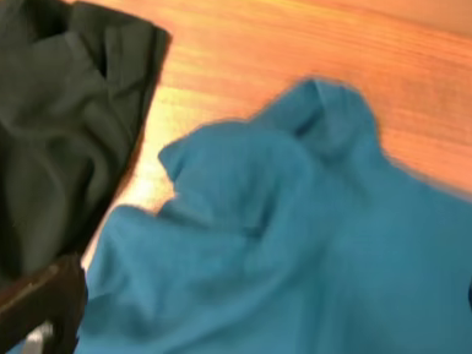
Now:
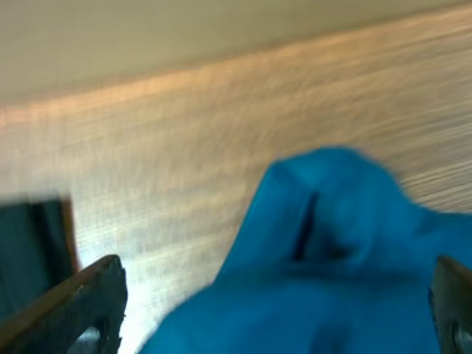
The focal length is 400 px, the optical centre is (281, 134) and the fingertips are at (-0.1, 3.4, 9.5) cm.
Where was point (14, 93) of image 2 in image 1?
out of view
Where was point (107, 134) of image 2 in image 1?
[214, 11]
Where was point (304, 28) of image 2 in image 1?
[371, 5]
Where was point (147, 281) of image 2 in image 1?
[196, 108]
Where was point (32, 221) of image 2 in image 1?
[151, 37]
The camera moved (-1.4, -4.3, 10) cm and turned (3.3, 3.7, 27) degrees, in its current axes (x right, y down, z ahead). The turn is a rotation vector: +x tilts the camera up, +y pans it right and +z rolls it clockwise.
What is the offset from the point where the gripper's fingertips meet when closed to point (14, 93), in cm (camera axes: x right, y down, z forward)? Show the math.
In image 1: out of view, so can't triangulate
Estimated depth: about 22.3 cm
Right of the camera: about -15.1 cm
Down from the camera: about -2.3 cm
From the fingertips = (right, down, depth) - fingertips = (-15.1, -2.3, 22.3) - (-0.1, 3.4, 9.5) = (-15.0, -5.7, 12.8) cm
Between the fingers? no
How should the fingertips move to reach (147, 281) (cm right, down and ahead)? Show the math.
In image 1: (196, 108)
Lens distortion: small
Without the rotation = (196, 108) rotated by (-3.3, -3.7, -27) degrees = (172, 178)
Disparity in y = 178 - 281 = -103 px
Pixels from centre = 178 - 134 = 44 px
Depth = (focal length * move down - pixels from centre * move ahead) / disparity = (400 * (-4.3) - 44 * 10) / (-103) = (-1720 - 440) / (-103) = -2160 / (-103) = 21.0 cm
Right of the camera = (x - centre x) * depth / focal length = (147 - 281) * 21.0 / 400 = -7.0 cm
Down from the camera = (y - centre y) * depth / focal length = (281 - 134) * 21.0 / 400 = 7.7 cm
From the fingertips = (right, down, depth) - fingertips = (-7.0, 7.7, 21.0) - (-0.1, 3.4, 9.5) = (-6.9, 4.3, 11.5) cm
Between the fingers? no
